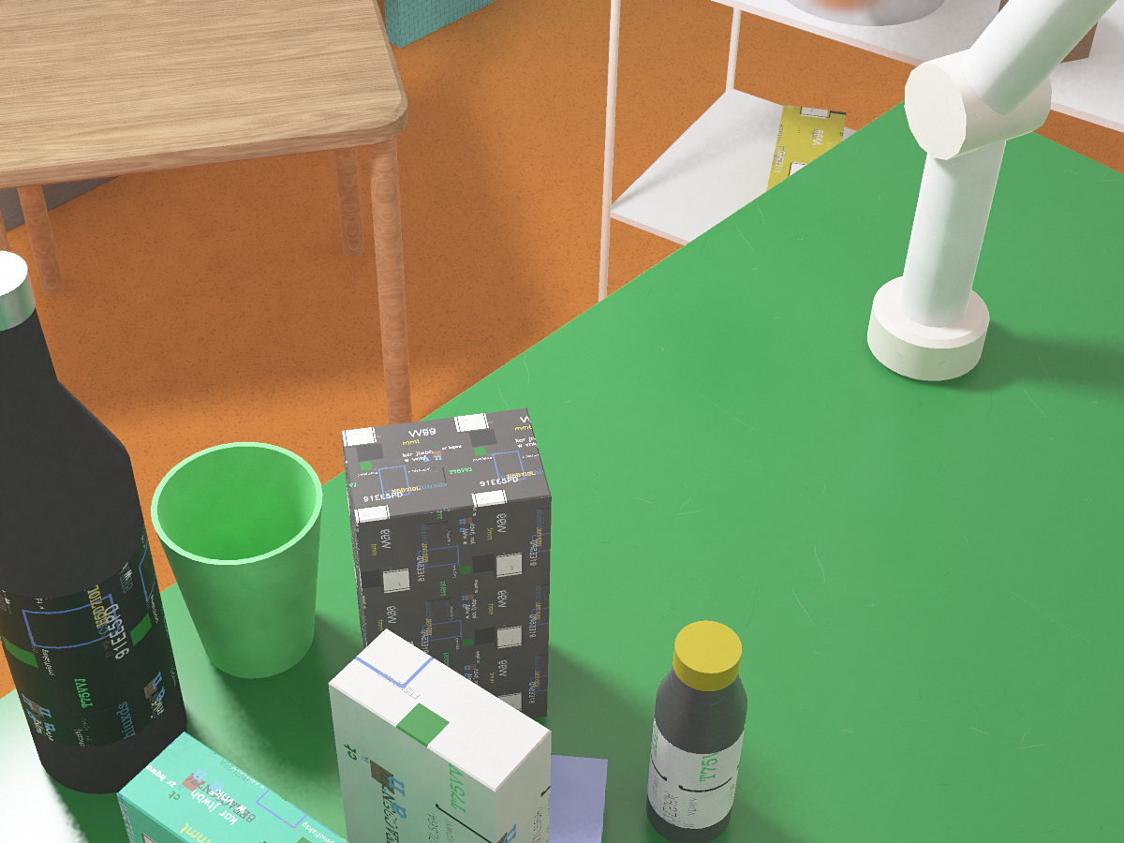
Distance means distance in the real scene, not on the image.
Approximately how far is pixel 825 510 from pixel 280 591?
332 millimetres

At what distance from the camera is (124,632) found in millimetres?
789

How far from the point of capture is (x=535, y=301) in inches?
85.25

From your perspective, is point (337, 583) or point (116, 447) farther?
point (337, 583)

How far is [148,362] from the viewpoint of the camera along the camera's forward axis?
6.789 feet

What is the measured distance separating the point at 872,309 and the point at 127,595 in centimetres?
52.9

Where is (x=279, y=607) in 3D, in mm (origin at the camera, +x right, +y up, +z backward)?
(-143, -94, -869)

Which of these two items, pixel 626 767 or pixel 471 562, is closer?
pixel 471 562

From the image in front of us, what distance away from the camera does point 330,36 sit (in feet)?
5.72

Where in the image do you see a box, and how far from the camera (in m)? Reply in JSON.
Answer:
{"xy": [456, 546], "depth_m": 0.792}

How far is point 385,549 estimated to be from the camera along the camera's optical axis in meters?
0.78

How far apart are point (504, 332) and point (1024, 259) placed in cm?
101.5

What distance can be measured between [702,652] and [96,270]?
1.60 m

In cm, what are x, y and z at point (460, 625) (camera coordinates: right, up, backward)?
(-4.9, -9.9, -83.1)

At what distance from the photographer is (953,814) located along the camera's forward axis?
85.8cm

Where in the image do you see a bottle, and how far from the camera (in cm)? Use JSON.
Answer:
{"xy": [697, 735], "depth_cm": 78.0}

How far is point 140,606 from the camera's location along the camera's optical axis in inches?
31.22

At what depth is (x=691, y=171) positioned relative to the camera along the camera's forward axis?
186.8 centimetres

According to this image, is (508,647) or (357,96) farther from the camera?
(357,96)
